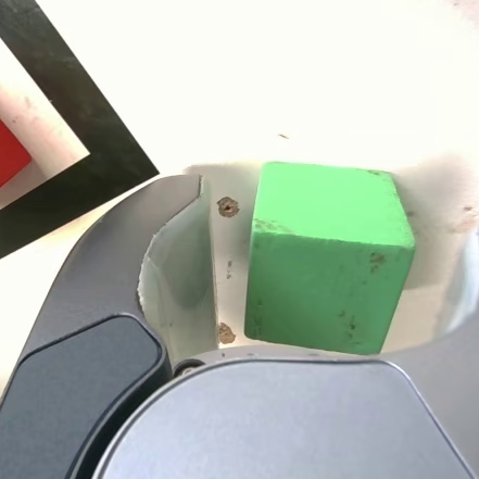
[request] How broad is the green cube? Report lengths in cm.
[reply] 3.9
[request] What's the distance to the green cube from the camera position? Report lengths in cm.
[reply] 10.3
